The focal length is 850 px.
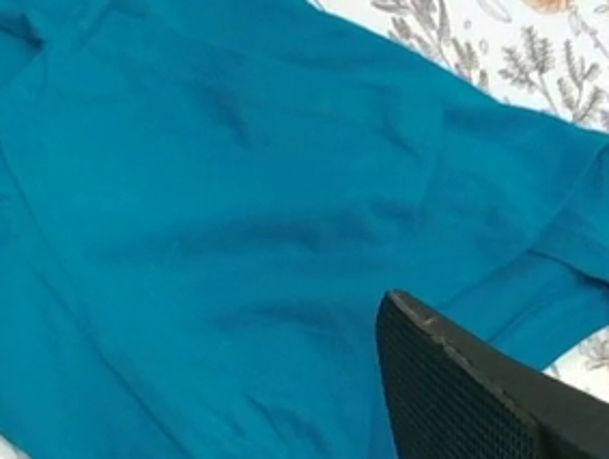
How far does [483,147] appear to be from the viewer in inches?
14.74

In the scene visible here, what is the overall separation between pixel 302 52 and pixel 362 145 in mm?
51

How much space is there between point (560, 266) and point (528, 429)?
287 mm

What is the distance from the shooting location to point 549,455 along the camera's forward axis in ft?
0.286

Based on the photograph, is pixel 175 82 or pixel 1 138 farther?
pixel 175 82

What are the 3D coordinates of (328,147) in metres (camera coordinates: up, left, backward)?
(0.034, -0.009, -0.354)

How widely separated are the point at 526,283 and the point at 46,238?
0.637 ft

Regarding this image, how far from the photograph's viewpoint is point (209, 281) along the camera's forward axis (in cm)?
32.6

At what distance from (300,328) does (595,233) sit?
0.135 m

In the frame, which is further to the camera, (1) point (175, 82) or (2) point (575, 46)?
(2) point (575, 46)

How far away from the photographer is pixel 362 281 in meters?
0.340

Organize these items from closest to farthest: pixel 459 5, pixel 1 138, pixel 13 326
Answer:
pixel 13 326
pixel 1 138
pixel 459 5

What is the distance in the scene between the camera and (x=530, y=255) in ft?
1.203

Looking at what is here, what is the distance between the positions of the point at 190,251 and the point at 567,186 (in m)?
0.164

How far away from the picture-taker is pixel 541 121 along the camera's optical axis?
0.387 m

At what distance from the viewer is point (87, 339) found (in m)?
0.307

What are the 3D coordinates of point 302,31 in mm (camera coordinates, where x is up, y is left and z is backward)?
(88, 2, -376)

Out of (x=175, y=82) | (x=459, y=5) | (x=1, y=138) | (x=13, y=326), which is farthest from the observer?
(x=459, y=5)

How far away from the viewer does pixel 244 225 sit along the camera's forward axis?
0.335 metres

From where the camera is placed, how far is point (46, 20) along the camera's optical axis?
34.8 cm

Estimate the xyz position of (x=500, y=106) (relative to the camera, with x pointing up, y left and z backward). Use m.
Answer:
(0.054, -0.084, -0.386)

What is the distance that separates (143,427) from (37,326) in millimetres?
54

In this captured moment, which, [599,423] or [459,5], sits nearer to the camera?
[599,423]
